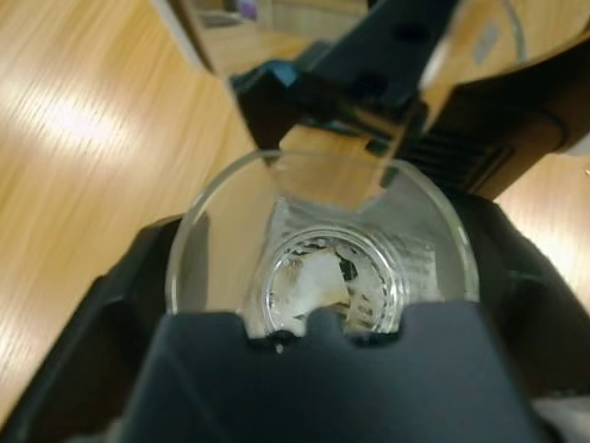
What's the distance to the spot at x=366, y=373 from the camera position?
Approx. 1.8 in.
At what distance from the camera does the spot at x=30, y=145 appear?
Approx. 9.6 in.
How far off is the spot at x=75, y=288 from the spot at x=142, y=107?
Approx. 4.7 in.
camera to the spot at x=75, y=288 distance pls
Approx. 8.2 in.
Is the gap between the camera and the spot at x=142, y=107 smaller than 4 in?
No.
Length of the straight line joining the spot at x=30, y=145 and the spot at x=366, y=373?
Approx. 10.9 in.
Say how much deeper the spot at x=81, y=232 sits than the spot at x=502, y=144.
Approx. 5.4 in.
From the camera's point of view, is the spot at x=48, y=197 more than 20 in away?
No.
